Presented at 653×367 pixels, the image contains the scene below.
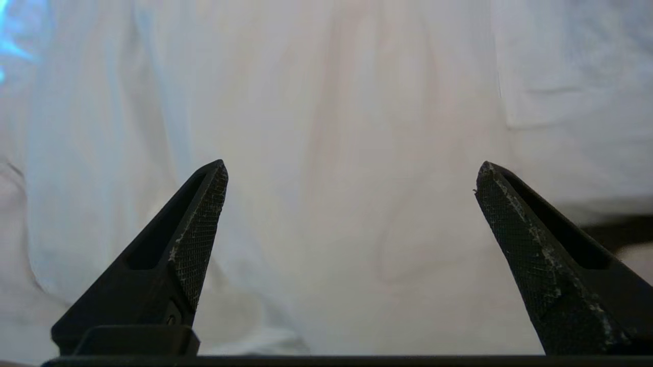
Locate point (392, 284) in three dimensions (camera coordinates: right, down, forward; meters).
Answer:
(0.060, 0.093, 0.311)

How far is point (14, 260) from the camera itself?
0.473m

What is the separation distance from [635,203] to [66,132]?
68.4cm

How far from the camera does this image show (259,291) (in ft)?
1.146

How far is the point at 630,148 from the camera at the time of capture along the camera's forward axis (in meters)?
0.291

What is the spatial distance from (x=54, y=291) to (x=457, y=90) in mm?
577

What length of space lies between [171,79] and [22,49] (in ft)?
1.167

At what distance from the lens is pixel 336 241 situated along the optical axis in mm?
342

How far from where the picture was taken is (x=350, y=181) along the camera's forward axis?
1.126 feet

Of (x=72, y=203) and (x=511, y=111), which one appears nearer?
(x=511, y=111)

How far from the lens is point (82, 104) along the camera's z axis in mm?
433

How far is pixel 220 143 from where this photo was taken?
0.339 m

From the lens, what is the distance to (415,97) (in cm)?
35.5

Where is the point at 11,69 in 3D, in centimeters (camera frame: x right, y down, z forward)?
(-50.7, -18.9, 51.3)

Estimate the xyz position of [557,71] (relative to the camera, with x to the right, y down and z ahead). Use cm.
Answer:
(21.4, -10.9, 30.1)

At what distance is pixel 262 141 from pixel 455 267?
22.5 centimetres

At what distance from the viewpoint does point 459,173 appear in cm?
33.7

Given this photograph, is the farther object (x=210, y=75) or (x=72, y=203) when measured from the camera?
(x=72, y=203)

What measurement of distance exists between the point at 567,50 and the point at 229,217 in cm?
36.0

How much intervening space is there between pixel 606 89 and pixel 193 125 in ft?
1.307

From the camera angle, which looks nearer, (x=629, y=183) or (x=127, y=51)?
(x=629, y=183)
